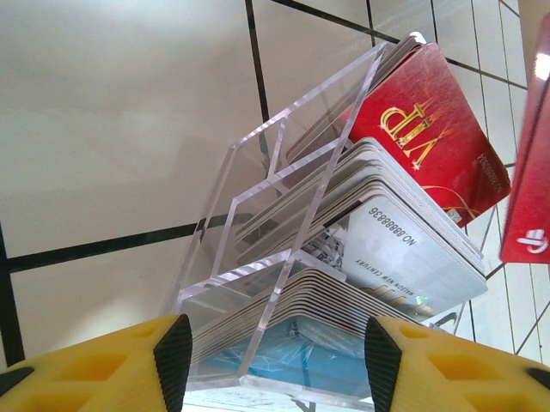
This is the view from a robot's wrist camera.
Depth estimate for the spot at (28, 297), please. A rough figure will do. Tell me briefly. Estimated at 9 centimeters.
Depth estimate for the spot at (526, 272), please. A rough figure will do. Tell me briefly. Estimated at 41 centimeters.
Depth estimate for the spot at (415, 46), please. A rough figure will do. Tell me briefly. Estimated at 10 centimeters.
Depth estimate for the spot at (140, 305), please. A rough figure will do. Tell me briefly. Estimated at 11 centimeters.
